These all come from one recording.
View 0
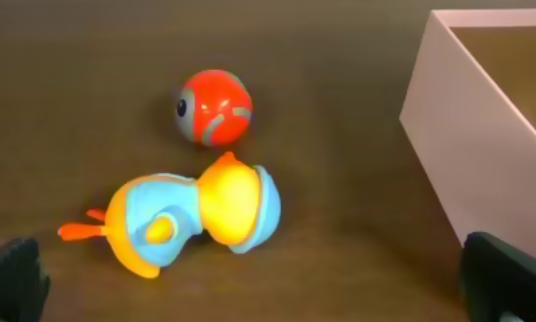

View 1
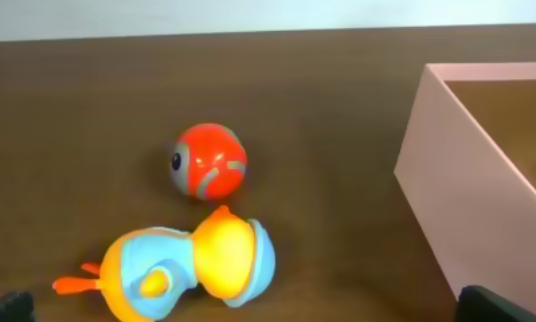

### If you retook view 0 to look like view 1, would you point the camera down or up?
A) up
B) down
A

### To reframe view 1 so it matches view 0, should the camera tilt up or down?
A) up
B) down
B

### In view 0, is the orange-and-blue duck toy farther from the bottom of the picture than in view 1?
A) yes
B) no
A

